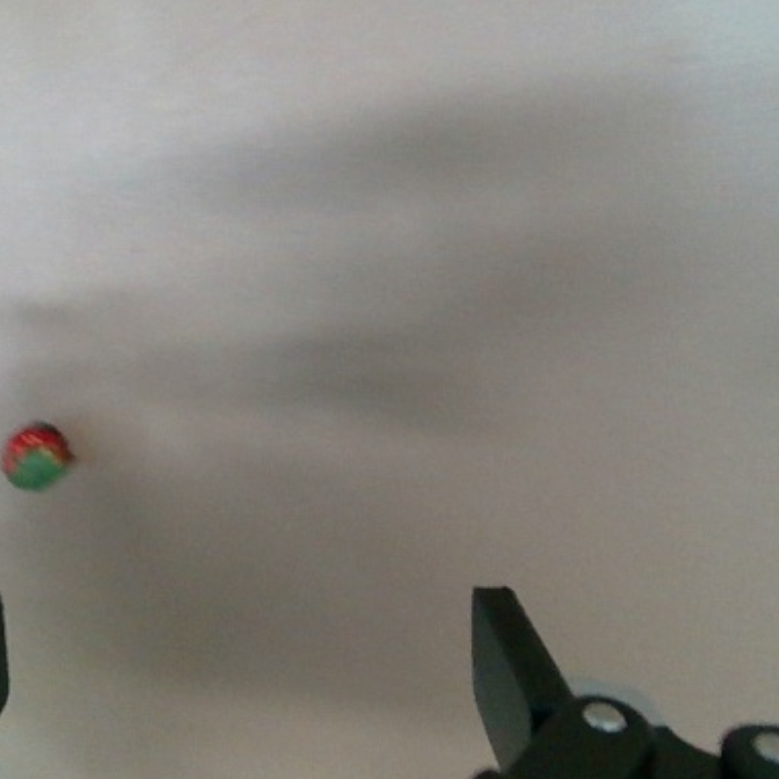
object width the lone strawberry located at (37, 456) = 1.5 inches
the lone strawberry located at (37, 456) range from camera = 16.3 inches
